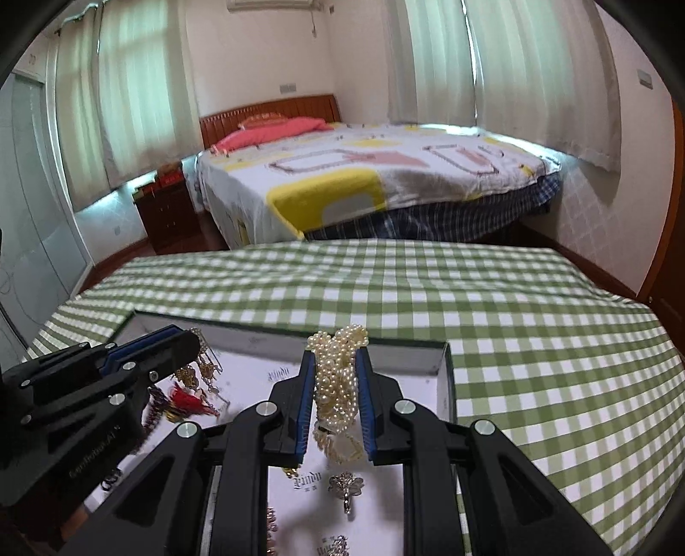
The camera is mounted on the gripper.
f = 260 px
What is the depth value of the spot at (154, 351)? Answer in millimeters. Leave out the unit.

108

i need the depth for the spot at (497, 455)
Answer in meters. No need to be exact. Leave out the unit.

0.05

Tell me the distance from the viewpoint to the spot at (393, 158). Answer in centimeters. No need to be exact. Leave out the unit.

57

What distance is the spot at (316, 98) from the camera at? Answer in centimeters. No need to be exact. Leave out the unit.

210

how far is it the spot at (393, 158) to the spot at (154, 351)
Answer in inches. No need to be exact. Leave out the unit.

25

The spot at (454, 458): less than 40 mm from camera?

No.

